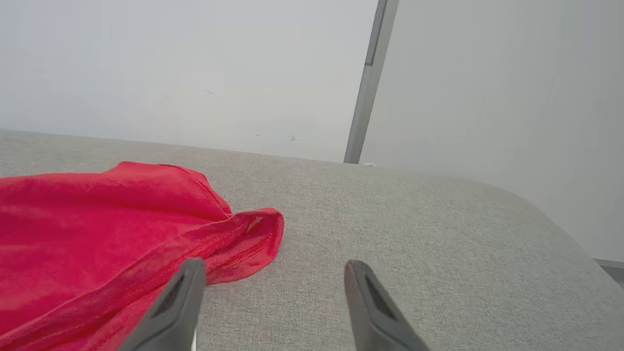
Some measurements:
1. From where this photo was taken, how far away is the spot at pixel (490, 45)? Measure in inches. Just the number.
25.7
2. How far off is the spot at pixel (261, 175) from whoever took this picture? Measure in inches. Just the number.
15.1
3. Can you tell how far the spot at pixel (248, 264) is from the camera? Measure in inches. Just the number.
9.7
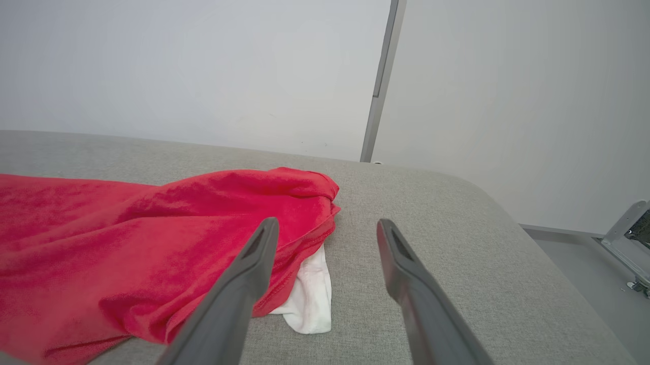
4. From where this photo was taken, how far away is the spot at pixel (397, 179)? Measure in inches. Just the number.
16.9
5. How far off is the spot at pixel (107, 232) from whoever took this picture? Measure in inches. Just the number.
7.7
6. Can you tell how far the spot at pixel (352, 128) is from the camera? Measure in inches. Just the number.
26.0
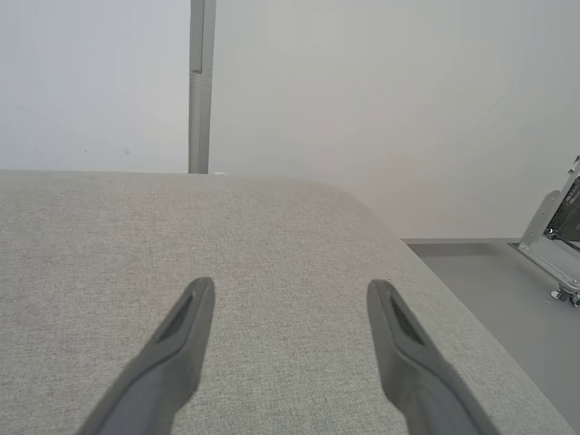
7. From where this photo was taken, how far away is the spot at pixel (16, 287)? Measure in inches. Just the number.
10.1
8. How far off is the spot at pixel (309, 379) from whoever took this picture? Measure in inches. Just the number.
9.6
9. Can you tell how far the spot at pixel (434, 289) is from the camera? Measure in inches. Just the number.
14.5
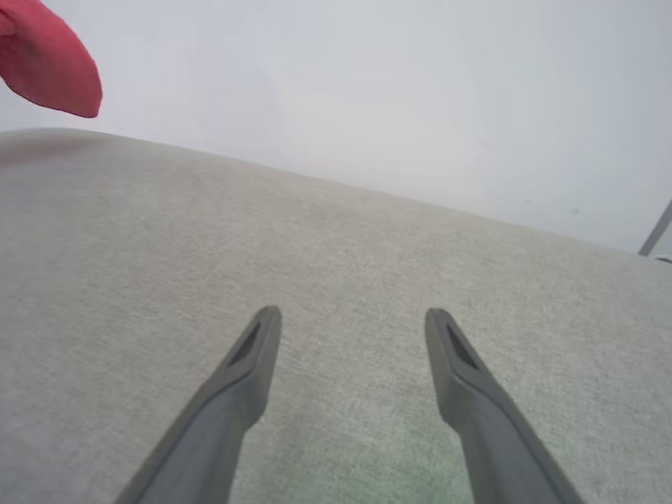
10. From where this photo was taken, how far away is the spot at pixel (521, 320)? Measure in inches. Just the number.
8.2
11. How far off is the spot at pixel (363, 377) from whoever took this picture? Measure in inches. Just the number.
6.8
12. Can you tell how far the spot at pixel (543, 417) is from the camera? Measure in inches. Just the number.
6.3
